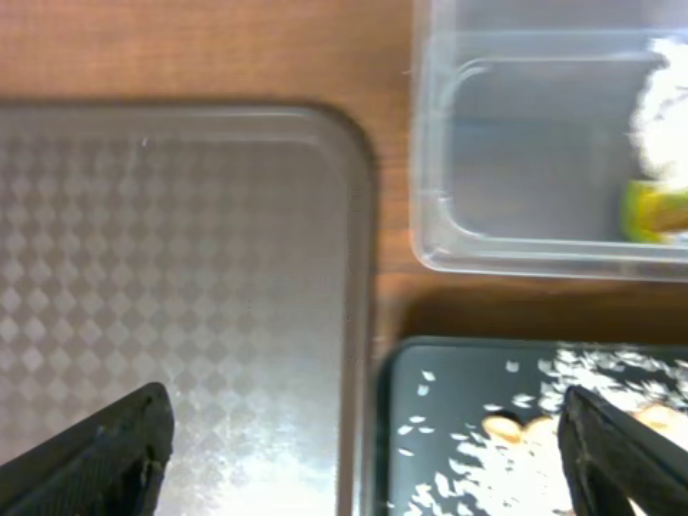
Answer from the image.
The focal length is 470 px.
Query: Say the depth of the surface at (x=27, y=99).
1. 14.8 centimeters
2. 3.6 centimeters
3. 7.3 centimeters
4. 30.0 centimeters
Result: 4
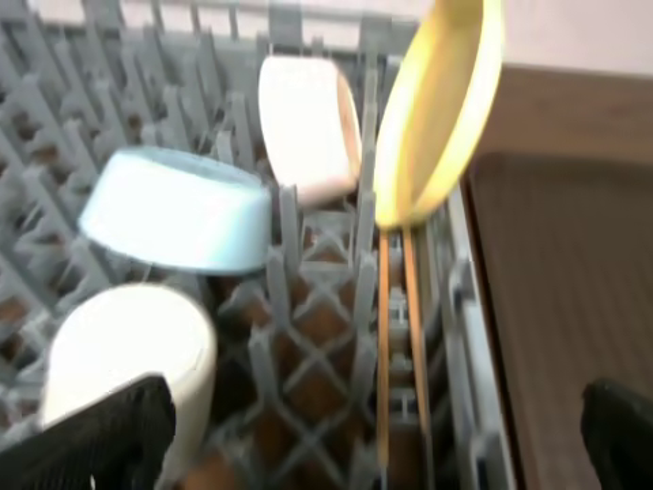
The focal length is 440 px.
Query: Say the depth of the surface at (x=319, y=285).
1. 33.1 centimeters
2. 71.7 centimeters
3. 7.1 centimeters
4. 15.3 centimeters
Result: 1
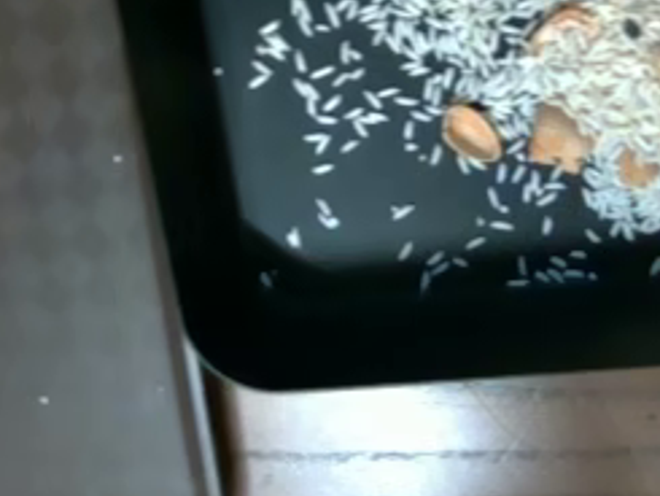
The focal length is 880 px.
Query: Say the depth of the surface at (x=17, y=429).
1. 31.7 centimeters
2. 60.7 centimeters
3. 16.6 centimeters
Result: 1
